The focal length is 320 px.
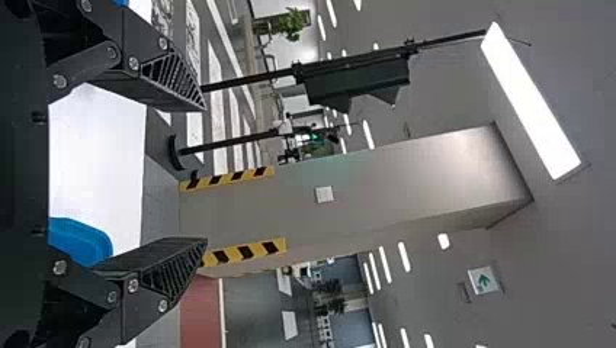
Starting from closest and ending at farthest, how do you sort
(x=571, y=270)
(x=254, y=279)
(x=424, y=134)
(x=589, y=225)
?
1. (x=589, y=225)
2. (x=571, y=270)
3. (x=424, y=134)
4. (x=254, y=279)

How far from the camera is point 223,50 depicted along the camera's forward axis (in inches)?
216.90

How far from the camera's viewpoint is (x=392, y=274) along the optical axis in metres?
7.38

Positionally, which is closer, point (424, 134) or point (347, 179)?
point (347, 179)

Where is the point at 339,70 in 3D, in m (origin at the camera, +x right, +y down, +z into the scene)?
(0.177, -0.691, 2.126)

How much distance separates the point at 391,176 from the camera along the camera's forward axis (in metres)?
2.52

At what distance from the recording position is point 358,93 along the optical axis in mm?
2175

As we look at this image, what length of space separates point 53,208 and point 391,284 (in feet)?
26.34

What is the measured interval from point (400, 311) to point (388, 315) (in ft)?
3.08

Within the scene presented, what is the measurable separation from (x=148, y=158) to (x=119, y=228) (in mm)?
1891

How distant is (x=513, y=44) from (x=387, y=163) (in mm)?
1235

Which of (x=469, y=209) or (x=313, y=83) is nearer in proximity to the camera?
(x=313, y=83)

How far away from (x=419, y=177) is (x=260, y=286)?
11.228 feet

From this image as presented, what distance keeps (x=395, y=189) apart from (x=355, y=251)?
799 millimetres

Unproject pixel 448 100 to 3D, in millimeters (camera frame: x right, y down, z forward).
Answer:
(1457, -776, 3386)

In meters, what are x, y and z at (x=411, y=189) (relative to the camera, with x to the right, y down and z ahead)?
(0.771, 0.131, 2.460)

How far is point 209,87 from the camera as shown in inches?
80.85

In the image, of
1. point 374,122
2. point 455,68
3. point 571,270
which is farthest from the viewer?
point 374,122

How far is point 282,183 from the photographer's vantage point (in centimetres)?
257.5

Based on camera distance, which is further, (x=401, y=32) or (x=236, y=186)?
(x=401, y=32)

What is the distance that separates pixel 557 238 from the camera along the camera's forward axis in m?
2.20

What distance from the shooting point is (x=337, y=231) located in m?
2.37

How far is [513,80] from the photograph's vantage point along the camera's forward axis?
226.4 cm
